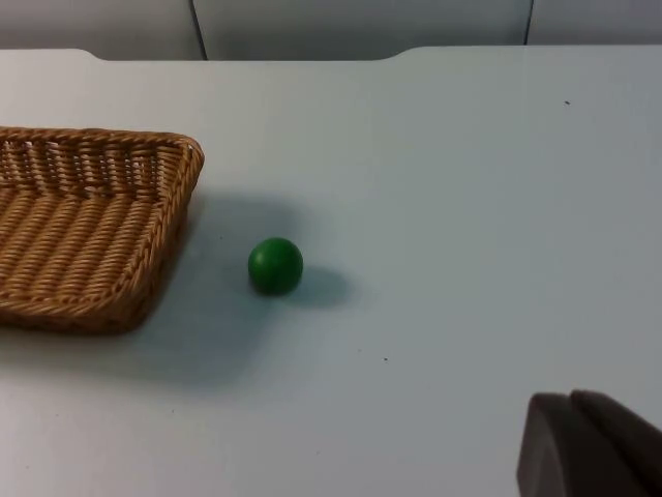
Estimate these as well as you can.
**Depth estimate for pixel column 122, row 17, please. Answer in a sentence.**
The distance from the camera to pixel column 122, row 17 is 0.809 m.

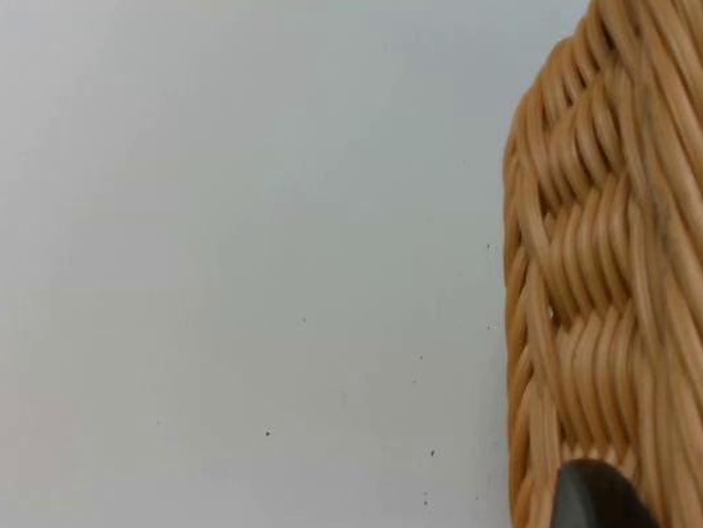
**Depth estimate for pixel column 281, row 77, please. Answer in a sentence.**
The distance from the camera to pixel column 281, row 77 is 0.270 m.

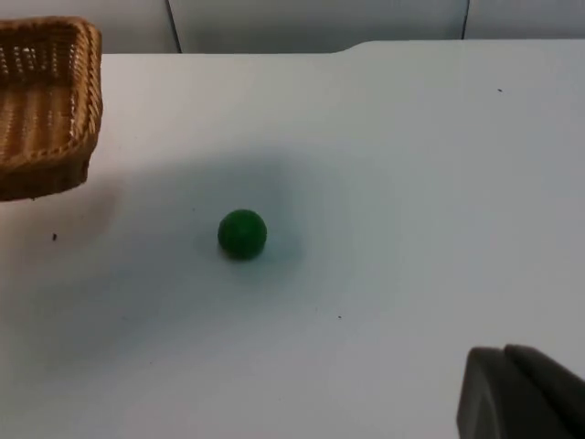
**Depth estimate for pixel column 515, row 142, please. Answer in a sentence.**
The distance from the camera to pixel column 515, row 142 is 0.599 m.

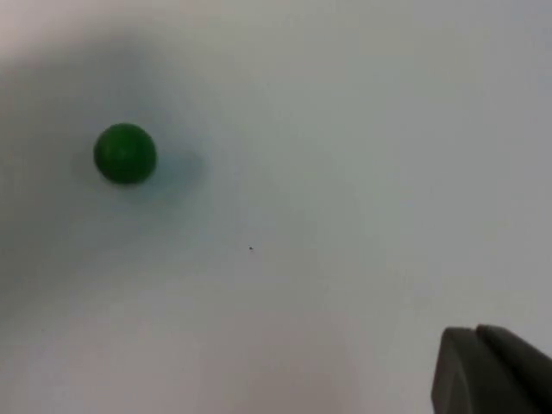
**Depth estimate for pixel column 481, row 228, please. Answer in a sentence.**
The distance from the camera to pixel column 481, row 228 is 0.375 m.

